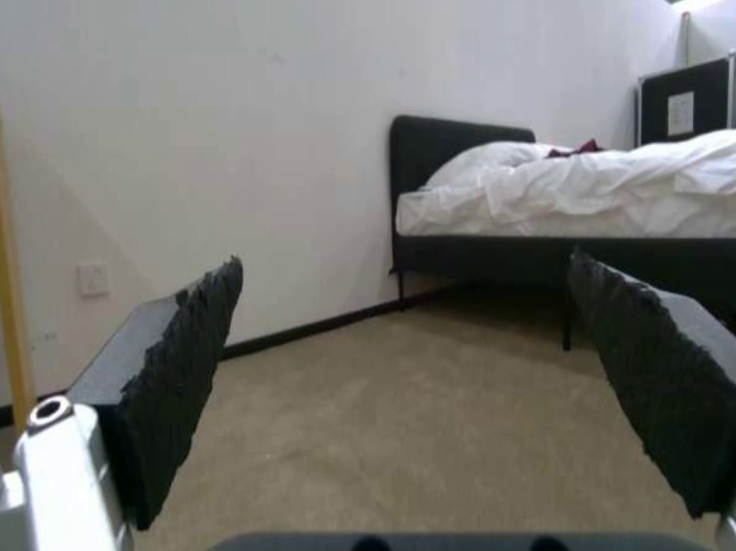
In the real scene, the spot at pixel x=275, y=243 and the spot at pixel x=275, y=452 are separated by 0.97 metres, point to point.
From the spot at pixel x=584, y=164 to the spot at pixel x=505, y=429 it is 0.84 metres.
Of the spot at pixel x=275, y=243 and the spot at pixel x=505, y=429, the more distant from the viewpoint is the spot at pixel x=275, y=243.
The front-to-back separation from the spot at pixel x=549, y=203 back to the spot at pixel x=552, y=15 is 1.80 metres.
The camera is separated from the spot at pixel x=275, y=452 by 1.06 metres.
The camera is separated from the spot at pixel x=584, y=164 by 1.46 metres.
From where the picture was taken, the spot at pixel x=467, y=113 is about 2.72 metres away.
